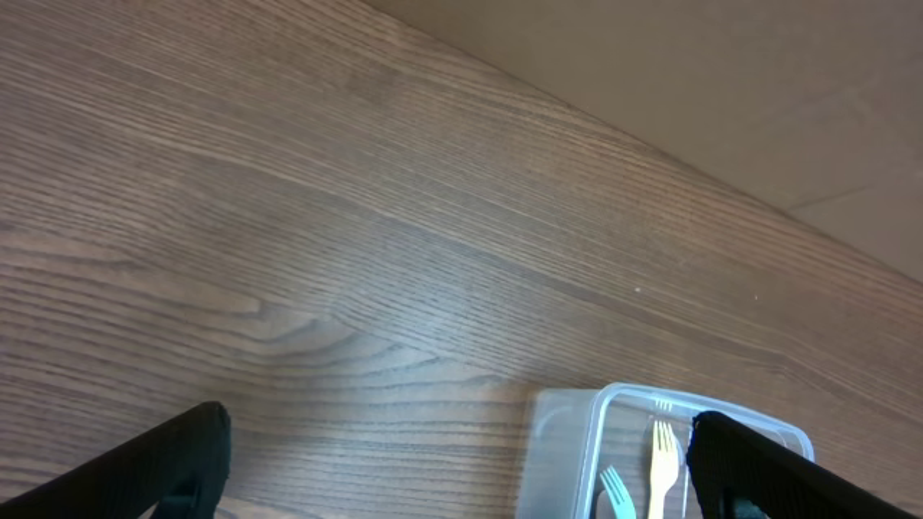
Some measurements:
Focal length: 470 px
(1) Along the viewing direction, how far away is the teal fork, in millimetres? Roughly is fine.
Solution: 384 mm
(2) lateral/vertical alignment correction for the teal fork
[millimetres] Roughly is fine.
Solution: Right: 130 mm; down: 272 mm
